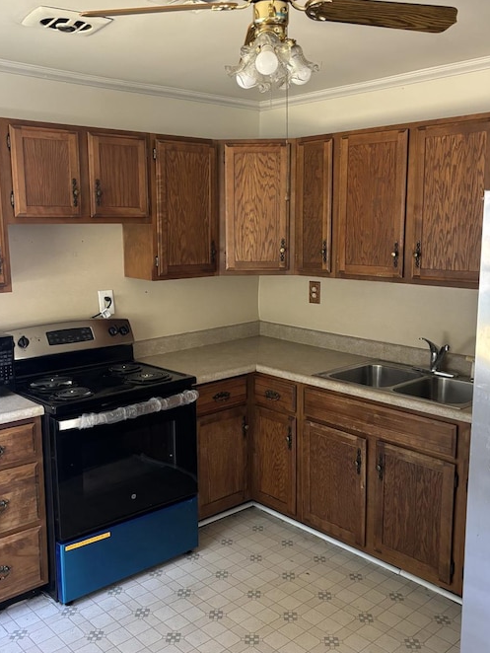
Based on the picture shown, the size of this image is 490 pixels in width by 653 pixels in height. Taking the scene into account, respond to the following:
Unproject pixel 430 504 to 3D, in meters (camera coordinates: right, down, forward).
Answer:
(0.80, 0.77, 2.63)

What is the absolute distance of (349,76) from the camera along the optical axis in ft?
10.2

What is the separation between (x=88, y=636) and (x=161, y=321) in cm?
172

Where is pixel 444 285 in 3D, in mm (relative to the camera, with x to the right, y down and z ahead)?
(895, -184, 2710)

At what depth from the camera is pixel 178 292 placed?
12.0 feet

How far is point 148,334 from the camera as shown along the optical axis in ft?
11.6

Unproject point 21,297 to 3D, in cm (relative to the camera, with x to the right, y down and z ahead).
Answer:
(-111, -15, 301)

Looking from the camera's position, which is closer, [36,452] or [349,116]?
[36,452]

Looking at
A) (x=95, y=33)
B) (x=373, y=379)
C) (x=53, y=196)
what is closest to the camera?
(x=95, y=33)

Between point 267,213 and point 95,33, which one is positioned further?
point 267,213

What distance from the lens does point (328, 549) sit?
310 cm

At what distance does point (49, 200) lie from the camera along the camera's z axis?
275 centimetres

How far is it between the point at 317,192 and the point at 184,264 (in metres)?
0.81

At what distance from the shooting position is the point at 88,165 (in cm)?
286

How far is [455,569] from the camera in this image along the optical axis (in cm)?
258

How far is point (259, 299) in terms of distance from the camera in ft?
13.6

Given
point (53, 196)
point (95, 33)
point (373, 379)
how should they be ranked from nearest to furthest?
point (95, 33) < point (53, 196) < point (373, 379)

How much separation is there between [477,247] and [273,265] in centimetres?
116

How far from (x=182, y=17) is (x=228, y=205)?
1270 millimetres

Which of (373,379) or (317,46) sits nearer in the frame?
(317,46)

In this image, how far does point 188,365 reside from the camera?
331cm

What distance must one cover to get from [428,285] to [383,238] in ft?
1.04

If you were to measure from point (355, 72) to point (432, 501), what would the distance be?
2.10 m
